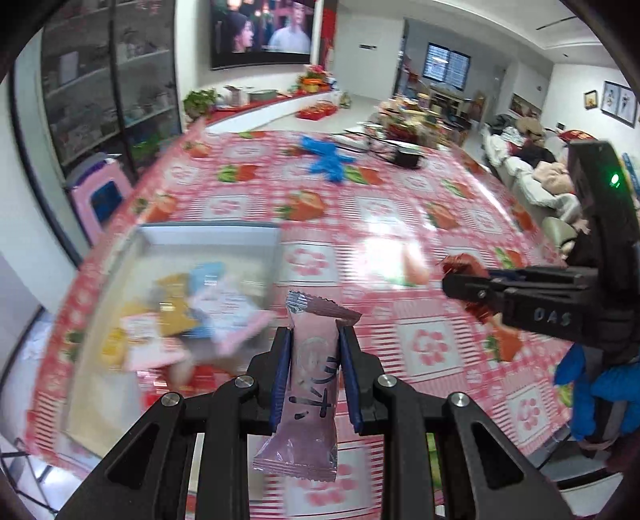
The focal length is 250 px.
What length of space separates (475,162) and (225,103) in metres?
2.175

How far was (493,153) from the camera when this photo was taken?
2051 millimetres

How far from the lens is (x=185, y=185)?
15.98 inches

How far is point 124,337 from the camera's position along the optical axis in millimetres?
194

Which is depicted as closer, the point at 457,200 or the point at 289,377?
the point at 289,377

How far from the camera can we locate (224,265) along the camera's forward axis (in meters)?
0.285

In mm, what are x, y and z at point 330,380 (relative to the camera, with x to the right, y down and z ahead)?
(8, 50, 106)

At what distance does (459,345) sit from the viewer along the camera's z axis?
0.787ft

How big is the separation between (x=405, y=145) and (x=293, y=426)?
0.776 metres

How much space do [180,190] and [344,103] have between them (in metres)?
3.741

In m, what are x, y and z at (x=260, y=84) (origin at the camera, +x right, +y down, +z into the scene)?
(-0.585, -2.049, 2.048)

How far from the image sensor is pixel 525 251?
36.8cm

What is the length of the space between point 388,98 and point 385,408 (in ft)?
18.208

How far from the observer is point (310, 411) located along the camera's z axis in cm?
9.8

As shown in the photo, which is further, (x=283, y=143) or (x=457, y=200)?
(x=283, y=143)

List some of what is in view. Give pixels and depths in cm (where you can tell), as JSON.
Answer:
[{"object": "pink strawberry-patterned cloth", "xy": [400, 216], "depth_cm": 38.8}, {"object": "grey box", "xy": [208, 231], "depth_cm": 29.4}, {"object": "pink snack packet", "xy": [310, 384], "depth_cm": 10.5}, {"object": "pink stool", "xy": [100, 196]}, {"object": "blue glove", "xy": [326, 158], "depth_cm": 46.6}]

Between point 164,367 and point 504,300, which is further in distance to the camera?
point 164,367

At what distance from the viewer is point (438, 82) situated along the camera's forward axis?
434.4 centimetres
